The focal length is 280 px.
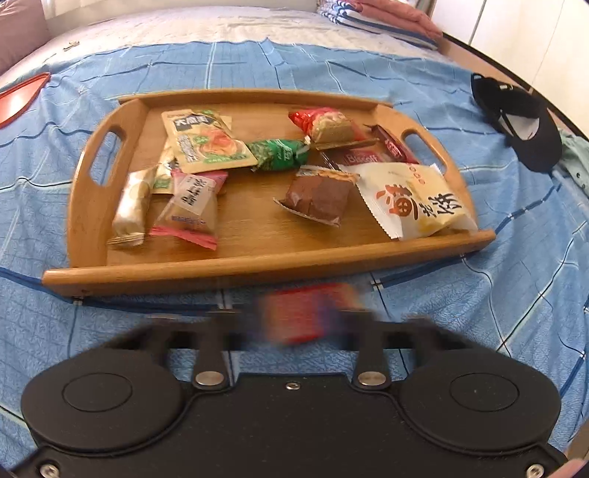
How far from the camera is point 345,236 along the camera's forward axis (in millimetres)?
210

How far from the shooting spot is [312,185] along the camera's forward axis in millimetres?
210

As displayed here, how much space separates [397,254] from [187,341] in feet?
0.498

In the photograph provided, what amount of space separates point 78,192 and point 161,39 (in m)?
0.644

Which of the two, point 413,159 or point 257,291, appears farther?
point 413,159

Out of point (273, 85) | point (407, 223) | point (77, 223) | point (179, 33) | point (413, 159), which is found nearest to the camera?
point (77, 223)

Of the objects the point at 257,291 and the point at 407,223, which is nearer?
the point at 257,291

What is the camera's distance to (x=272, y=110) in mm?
309

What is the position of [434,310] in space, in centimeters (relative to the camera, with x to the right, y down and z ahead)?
(10.6, 5.5, 18.6)

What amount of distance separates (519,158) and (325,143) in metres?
0.499

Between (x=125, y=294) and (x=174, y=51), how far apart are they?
53.0 cm

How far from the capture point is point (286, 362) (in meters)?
0.151

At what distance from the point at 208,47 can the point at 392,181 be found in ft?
1.711

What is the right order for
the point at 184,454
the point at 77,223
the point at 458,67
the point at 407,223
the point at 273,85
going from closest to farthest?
1. the point at 184,454
2. the point at 77,223
3. the point at 407,223
4. the point at 273,85
5. the point at 458,67

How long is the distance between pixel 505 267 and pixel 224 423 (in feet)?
0.924

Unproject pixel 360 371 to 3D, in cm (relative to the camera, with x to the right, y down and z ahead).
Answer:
(1.7, 3.4, 6.3)

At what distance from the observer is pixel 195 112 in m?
0.276

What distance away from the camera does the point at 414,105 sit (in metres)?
0.417

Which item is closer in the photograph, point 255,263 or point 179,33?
point 255,263

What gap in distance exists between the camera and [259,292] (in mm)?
176

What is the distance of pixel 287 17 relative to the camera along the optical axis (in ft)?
2.884

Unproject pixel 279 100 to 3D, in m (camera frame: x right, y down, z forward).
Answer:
(-0.018, -0.175, 0.319)

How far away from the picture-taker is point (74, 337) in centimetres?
12.7
